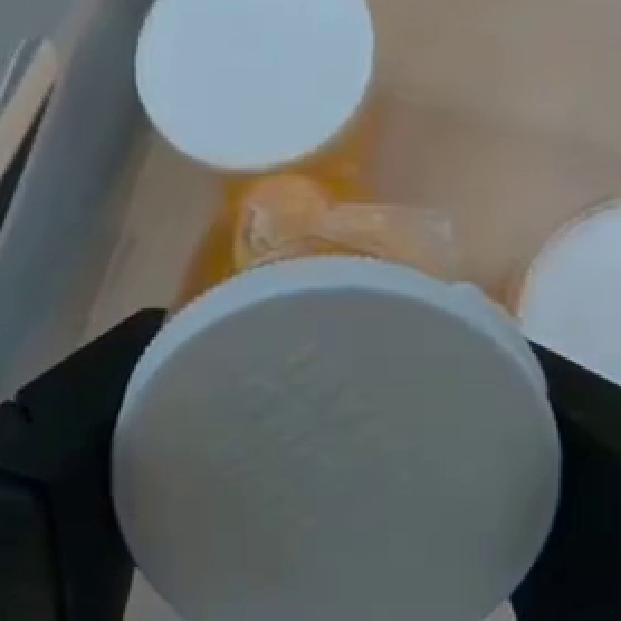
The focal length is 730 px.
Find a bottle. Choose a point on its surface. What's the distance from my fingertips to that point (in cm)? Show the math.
Where the fingertips would meet: at (318, 351), depth: about 11.0 cm
Bottle: at (333, 454), depth: about 6.8 cm
Ahead = object depth - fingertip depth = 6.8 - 11.0 = -4.2 cm
Right of the fingertips: about -0.2 cm
Down from the fingertips: about 0.3 cm
Straight-line distance = sqrt(ahead^2 + right^2 + down^2) = sqrt((-4.2)^2 + (-0.2)^2 + 0.3^2) = 4.2 cm
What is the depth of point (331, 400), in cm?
6.7
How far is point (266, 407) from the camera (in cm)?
6.8
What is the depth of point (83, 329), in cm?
19.9
